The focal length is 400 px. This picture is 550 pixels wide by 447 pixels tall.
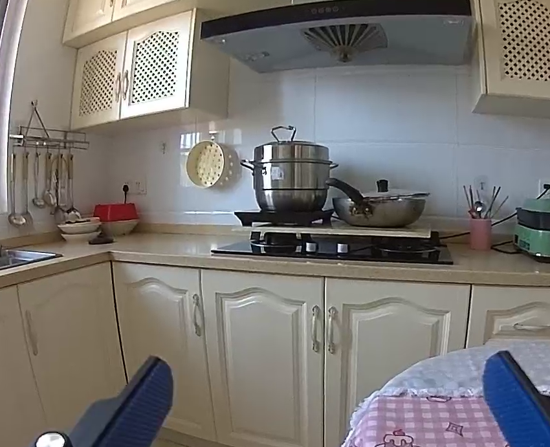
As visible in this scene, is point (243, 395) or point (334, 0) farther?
point (243, 395)

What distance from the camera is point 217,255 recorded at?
4.213 feet

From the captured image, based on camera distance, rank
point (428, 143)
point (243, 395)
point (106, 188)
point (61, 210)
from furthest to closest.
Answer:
point (106, 188)
point (61, 210)
point (428, 143)
point (243, 395)

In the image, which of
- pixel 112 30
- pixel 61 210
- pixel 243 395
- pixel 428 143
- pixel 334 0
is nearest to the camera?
pixel 334 0

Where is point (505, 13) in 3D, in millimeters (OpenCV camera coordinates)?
(767, -756, 1077)

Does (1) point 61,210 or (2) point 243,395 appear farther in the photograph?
(1) point 61,210

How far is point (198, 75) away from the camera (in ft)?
5.281

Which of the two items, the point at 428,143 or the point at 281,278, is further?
the point at 428,143

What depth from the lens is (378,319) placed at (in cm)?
107.9

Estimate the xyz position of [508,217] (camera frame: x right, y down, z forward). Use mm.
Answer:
(916, -37, 1380)

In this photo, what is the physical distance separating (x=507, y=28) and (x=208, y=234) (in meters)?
1.549

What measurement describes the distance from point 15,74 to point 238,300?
4.863 ft

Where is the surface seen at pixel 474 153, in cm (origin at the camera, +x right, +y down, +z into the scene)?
(79.6, -29.4, 145.1)

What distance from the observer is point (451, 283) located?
0.993m

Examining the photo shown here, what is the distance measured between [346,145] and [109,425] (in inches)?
65.13

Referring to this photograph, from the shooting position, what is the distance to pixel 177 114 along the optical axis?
1709mm

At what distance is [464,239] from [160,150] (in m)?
1.537

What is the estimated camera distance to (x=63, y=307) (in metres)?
1.206

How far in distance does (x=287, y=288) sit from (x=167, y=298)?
45.7cm

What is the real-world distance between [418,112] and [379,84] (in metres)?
0.208

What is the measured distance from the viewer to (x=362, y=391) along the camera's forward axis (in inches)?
43.83

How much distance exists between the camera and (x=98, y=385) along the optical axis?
1329 mm

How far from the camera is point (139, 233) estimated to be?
2.008 metres
